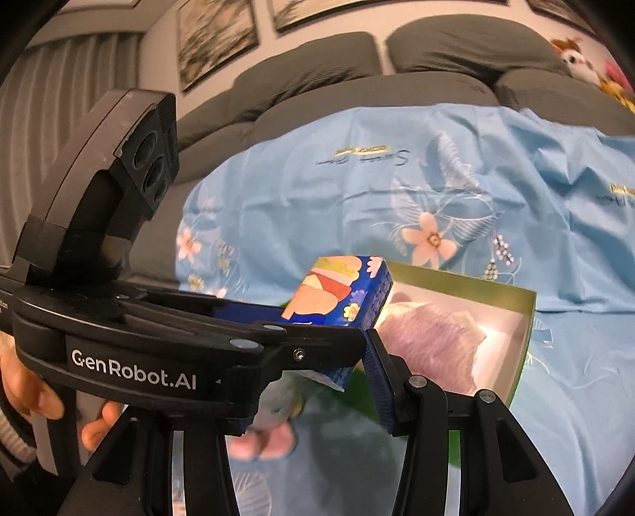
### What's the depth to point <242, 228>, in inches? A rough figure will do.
21 inches

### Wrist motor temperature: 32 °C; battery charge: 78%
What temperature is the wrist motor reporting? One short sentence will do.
The wrist motor is reporting 32 °C.

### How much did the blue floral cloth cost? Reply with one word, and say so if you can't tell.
Unknown

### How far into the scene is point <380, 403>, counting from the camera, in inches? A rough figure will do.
3 inches

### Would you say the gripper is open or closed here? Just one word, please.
Open

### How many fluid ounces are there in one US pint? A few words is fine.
16 US fluid ounces

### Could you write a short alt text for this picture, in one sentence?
A black gripper labelled GenRobot.AI in front of a small colourful box and an open green-edged box on a blue floral cloth.

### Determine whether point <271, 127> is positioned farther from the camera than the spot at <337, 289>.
Yep

